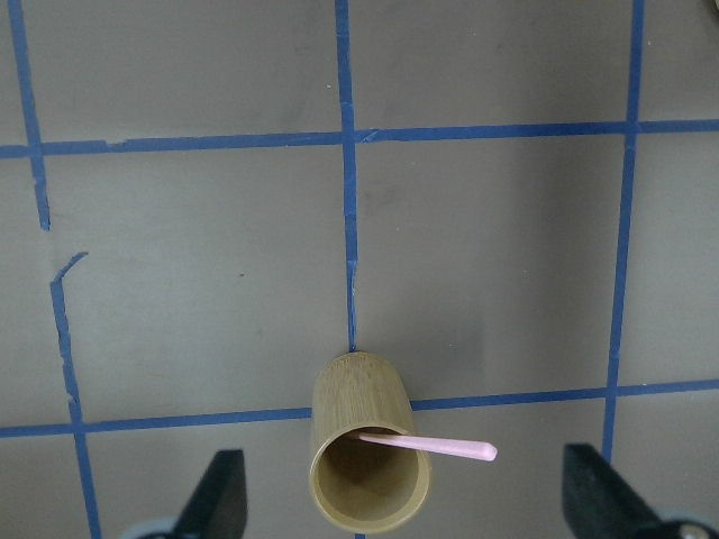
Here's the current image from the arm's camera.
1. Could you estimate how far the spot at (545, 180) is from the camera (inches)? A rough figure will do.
17 inches.
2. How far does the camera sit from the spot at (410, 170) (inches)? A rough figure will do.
17 inches.
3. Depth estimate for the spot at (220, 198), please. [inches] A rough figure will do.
17 inches.
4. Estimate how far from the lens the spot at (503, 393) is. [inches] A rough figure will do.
19 inches.
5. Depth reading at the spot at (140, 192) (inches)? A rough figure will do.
16 inches.
